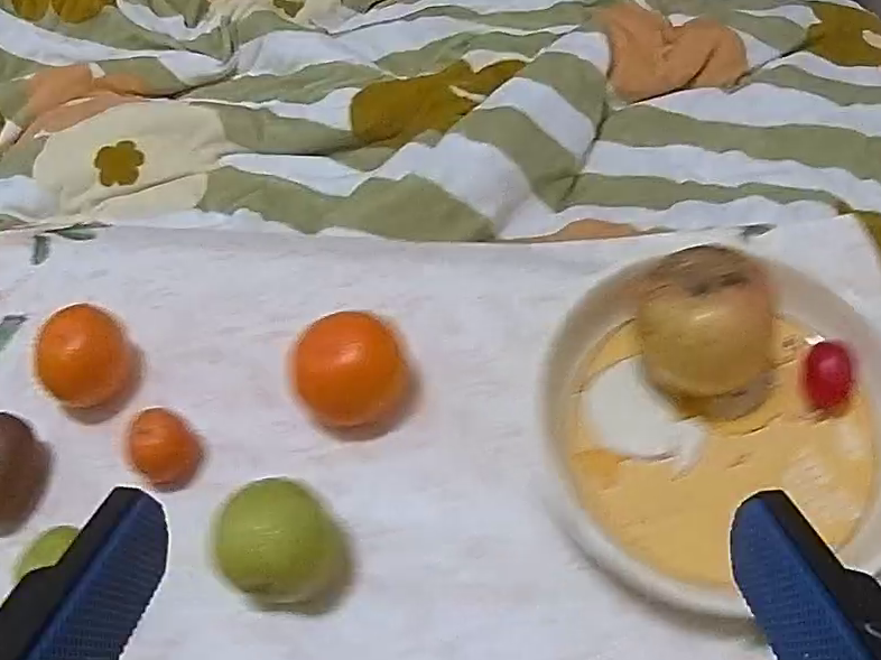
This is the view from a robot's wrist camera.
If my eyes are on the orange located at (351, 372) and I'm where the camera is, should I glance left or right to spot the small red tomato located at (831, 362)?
right

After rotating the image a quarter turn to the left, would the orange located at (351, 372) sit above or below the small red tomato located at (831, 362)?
below

